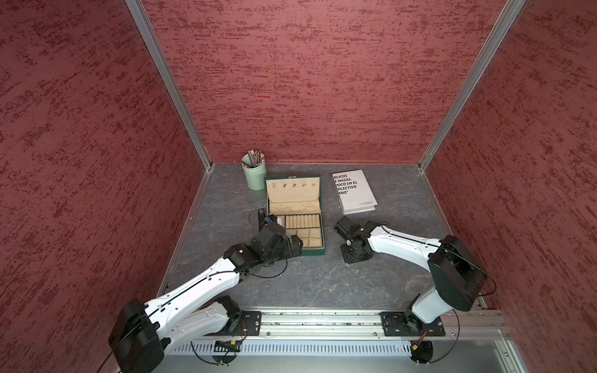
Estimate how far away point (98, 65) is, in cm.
60.6
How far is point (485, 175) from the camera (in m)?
0.845
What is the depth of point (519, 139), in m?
0.711
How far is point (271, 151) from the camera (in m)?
1.210
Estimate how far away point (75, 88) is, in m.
0.546
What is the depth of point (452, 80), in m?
0.917
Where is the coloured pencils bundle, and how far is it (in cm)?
(256, 158), 106.1 cm
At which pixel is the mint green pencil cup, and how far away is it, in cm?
(256, 176), 103.2 cm
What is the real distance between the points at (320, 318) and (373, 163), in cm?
81.9
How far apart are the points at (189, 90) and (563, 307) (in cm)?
141.7
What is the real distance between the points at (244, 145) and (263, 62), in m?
0.445
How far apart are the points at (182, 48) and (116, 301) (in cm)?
86.8
